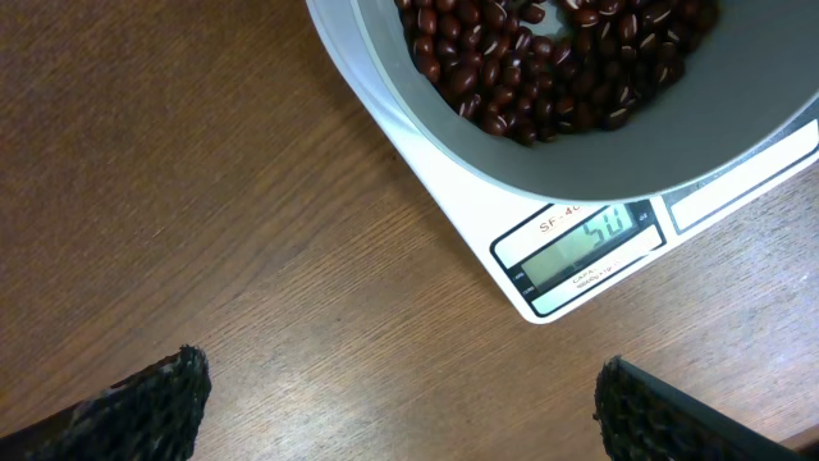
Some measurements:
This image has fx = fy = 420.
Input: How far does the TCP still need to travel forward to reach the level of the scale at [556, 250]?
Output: 90 mm.
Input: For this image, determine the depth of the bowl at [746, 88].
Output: 103 mm.
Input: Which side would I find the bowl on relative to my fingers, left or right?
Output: Right.
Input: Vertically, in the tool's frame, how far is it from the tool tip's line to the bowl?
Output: 59 mm up.
